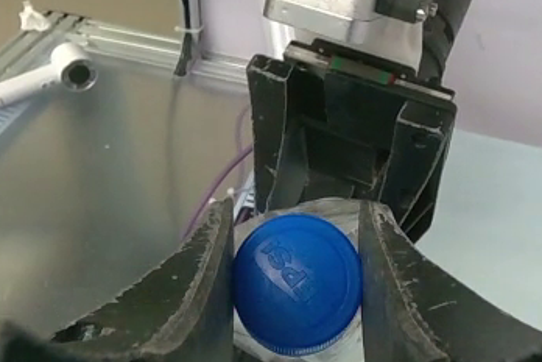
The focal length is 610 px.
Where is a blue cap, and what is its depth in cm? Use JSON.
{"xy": [298, 272], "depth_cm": 13.2}
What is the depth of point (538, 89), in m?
0.864
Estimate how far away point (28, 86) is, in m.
0.836
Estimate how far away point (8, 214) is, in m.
0.705
